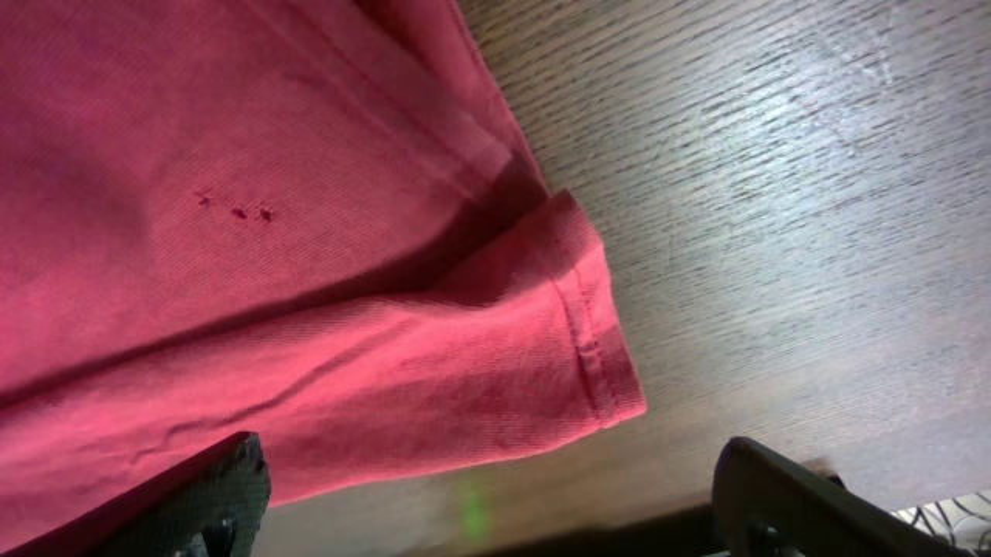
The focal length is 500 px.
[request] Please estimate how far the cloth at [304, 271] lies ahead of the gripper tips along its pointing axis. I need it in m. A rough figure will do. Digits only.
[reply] 0.05
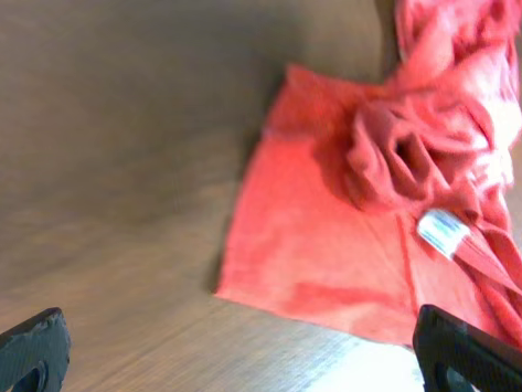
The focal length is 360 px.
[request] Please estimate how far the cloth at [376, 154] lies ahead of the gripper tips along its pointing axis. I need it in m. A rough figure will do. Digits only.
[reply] 0.20
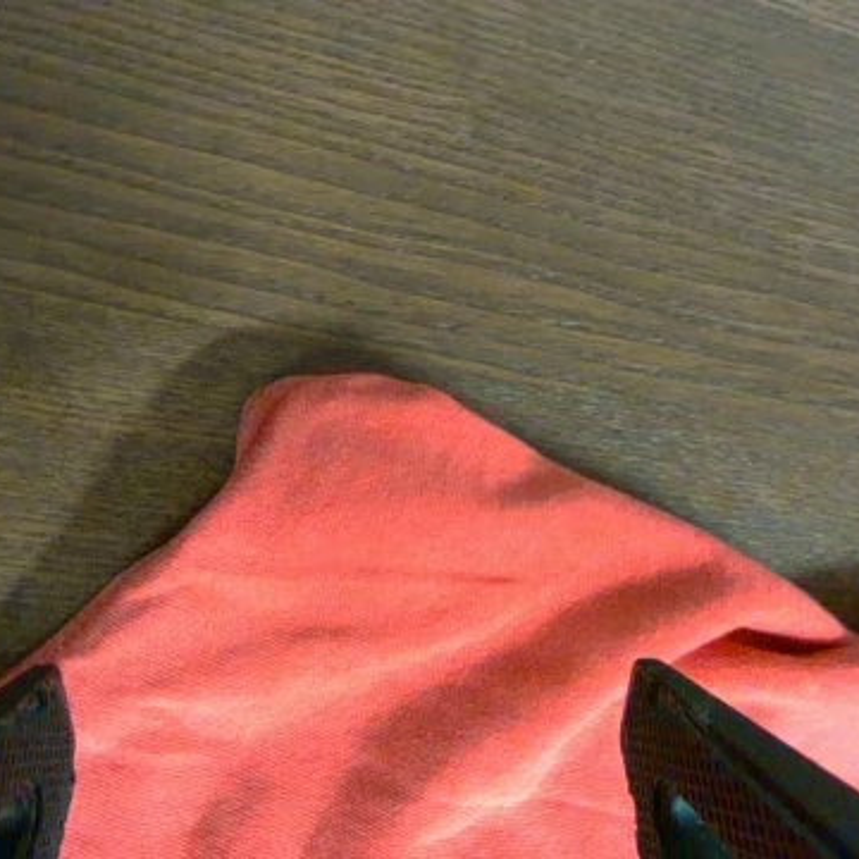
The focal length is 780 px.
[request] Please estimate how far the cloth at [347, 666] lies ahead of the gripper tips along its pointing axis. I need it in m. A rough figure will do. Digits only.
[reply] 0.05
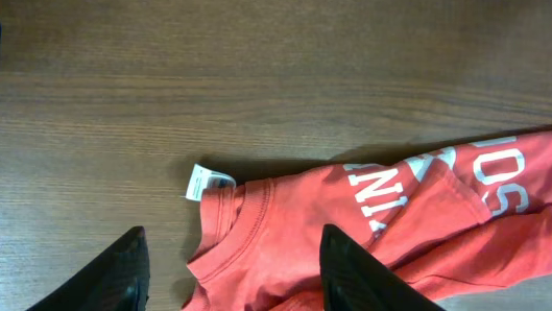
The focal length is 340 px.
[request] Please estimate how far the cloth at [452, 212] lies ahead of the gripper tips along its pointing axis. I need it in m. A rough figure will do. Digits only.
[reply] 0.16
